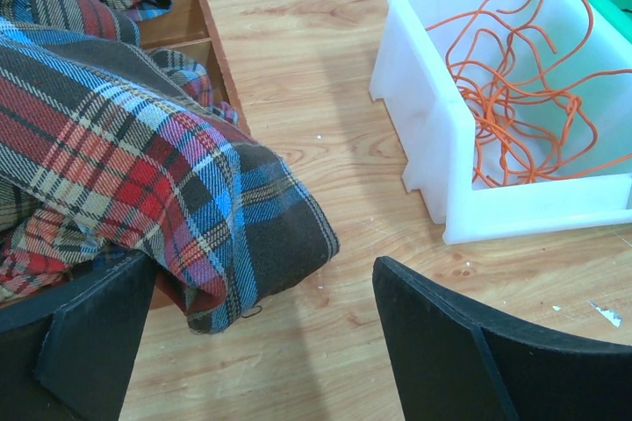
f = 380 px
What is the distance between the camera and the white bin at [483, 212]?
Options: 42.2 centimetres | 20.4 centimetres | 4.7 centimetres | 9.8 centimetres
20.4 centimetres

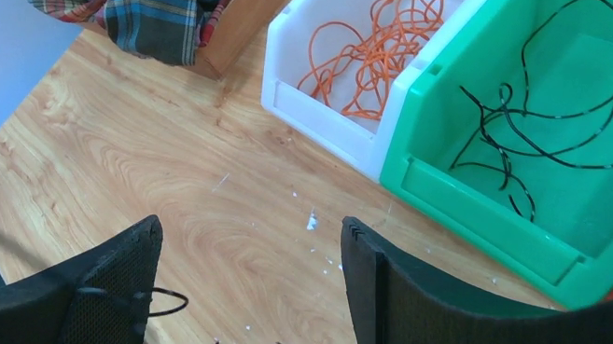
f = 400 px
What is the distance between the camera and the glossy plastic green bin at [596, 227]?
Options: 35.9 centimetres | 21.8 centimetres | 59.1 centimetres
21.8 centimetres

